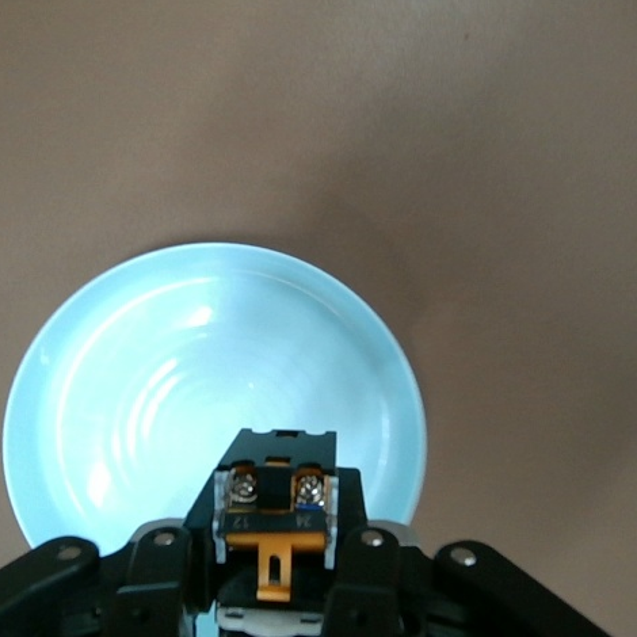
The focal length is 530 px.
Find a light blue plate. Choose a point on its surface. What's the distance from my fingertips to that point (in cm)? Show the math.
Where the fingertips would meet: at (283, 516), depth ≈ 16.4 cm
Light blue plate: at (193, 344), depth ≈ 23.9 cm
Ahead = object depth − fingertip depth = 23.9 − 16.4 = 7.5 cm
Right of the fingertips ≈ -4.5 cm
Down from the fingertips ≈ -5.0 cm
Straight-line distance = √(ahead² + right² + down²) = √(7.5² + (-4.5)² + (-5.0)²) = 10.1 cm
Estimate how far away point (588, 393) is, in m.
0.265
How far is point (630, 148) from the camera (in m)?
0.253
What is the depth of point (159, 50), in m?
0.230
